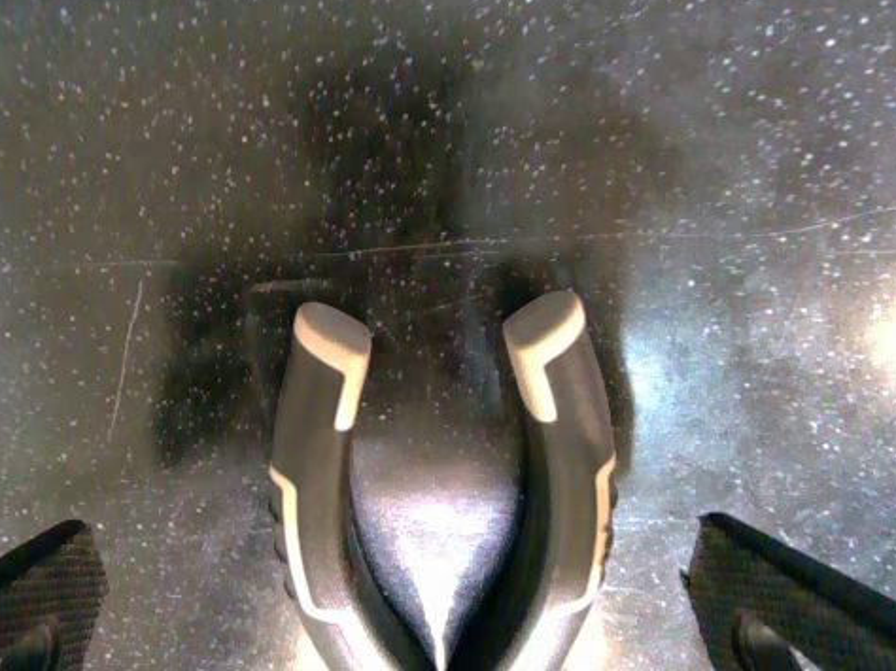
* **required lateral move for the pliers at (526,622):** right
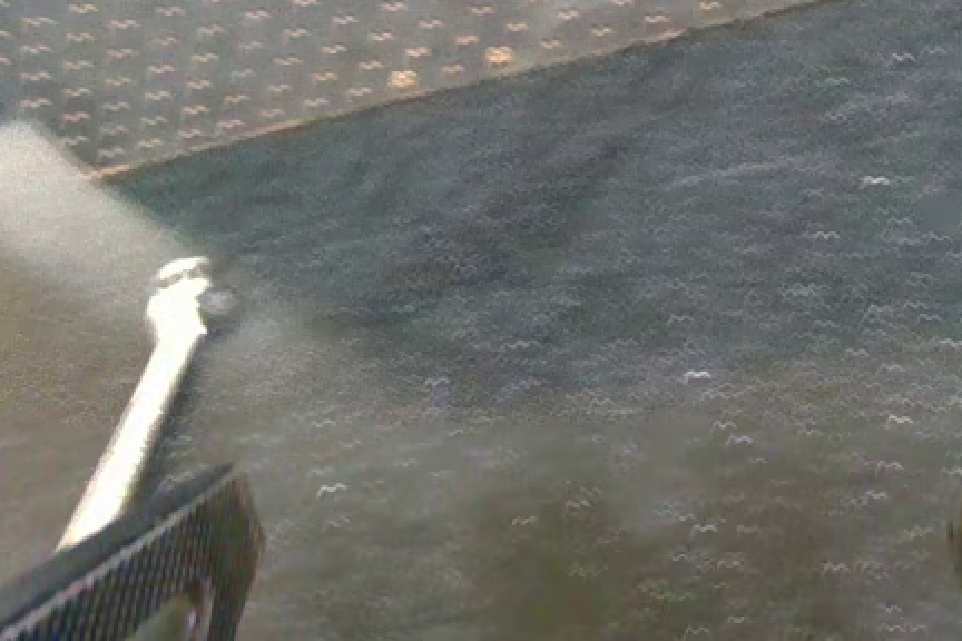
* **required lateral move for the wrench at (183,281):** left
